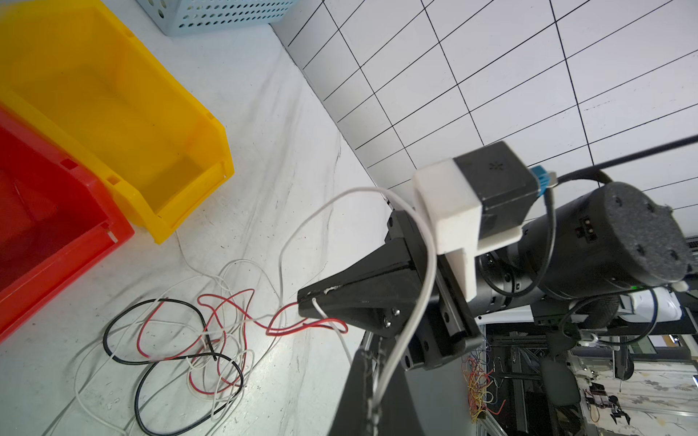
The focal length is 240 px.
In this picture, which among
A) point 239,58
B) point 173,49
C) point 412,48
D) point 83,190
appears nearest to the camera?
point 83,190

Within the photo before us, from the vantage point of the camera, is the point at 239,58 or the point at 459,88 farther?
the point at 459,88

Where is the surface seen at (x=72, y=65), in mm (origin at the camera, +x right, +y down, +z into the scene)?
(-281, -140, 240)

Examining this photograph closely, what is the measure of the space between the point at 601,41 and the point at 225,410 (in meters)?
0.73

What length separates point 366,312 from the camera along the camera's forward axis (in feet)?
0.57

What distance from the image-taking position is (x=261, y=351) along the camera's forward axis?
12.66 inches

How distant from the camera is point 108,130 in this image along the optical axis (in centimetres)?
25.7

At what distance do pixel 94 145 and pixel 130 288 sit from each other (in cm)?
14.0

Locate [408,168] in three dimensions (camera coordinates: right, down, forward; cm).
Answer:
(12.4, -12.5, 64.0)

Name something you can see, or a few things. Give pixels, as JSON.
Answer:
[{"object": "white cable", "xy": [430, 263]}, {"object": "black cable", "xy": [162, 300]}, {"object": "cables", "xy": [181, 340]}]

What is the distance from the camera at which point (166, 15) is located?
0.31m

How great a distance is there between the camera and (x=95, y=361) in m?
0.21

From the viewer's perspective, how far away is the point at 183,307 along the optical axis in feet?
0.89

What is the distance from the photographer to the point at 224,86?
0.38 m

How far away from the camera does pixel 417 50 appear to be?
49.1 centimetres

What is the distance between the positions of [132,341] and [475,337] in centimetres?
30.3

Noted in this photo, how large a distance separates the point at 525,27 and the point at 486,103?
0.12m

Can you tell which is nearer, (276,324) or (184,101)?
(184,101)
